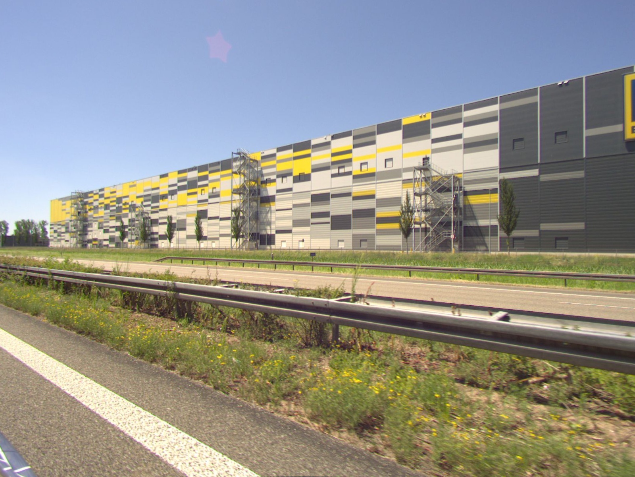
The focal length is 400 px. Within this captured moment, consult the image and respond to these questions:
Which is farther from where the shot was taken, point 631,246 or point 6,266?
point 631,246

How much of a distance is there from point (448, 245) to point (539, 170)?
1993 cm

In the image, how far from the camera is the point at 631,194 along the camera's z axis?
60.8m

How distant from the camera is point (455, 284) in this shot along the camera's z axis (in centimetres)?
2106

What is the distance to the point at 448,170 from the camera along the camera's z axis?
7875 centimetres

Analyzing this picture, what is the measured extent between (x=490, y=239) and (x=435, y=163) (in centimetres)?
2301

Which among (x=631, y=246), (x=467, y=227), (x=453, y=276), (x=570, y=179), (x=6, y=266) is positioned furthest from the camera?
(x=467, y=227)

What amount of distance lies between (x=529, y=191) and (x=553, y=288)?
5759cm

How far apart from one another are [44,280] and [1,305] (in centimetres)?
406

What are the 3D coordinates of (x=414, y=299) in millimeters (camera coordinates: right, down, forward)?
(2990, 1811, 12339)

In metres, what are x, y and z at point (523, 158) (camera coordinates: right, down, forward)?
(35.90, -13.67, 70.37)

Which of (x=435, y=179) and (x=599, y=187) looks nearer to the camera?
(x=599, y=187)

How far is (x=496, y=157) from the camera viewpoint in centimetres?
7321

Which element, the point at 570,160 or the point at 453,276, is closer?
the point at 453,276

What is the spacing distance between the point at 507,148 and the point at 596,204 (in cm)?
1654

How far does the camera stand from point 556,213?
219ft

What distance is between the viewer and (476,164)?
2969 inches

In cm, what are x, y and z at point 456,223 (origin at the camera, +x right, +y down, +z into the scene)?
(2679, -270, 7729)

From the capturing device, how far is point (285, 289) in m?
14.5

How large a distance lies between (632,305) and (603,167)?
6289 cm

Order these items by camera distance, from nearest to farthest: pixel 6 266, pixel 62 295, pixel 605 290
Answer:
pixel 62 295
pixel 6 266
pixel 605 290

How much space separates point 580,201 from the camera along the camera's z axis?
2551 inches

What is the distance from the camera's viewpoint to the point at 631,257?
2066 inches
